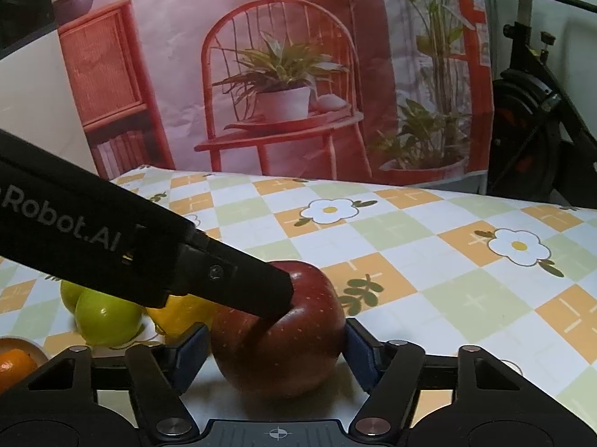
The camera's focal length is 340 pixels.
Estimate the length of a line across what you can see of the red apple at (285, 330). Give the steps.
Actual span ≈ 5.7 cm
Edge pixels: (227, 380), (334, 290)
Apparent span = √((334 - 227)² + (380 - 290)²) = 140 px
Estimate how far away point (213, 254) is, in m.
0.089
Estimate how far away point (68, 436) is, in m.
0.047
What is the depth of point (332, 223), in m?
0.304
